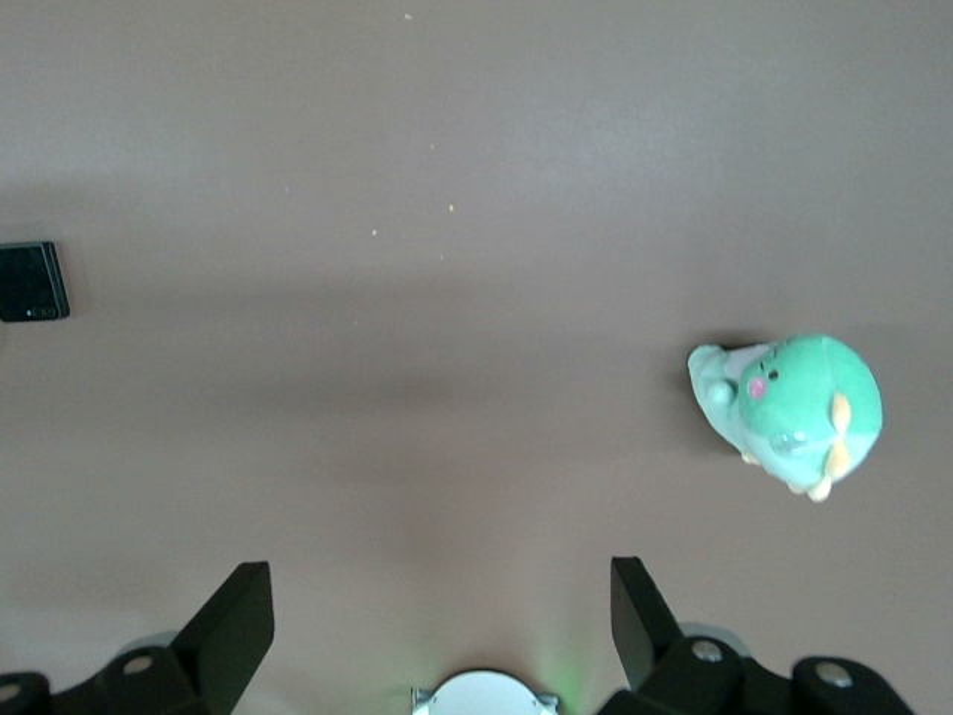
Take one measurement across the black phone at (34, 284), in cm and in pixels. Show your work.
Physical span ~ 8.4 cm
Opposite edges: (34, 243), (34, 321)
Span in pixels = 321 - 243 = 78 px
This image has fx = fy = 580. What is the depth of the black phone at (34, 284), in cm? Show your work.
Depth = focal length * physical span / span in pixels = 580 * 8.4 / 78 = 62.5 cm
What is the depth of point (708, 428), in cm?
62.3
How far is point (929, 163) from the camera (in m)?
0.54
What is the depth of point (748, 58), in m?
0.53
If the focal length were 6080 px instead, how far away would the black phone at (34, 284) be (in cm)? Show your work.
Depth = focal length * physical span / span in pixels = 6080 * 8.4 / 78 = 654.8 cm
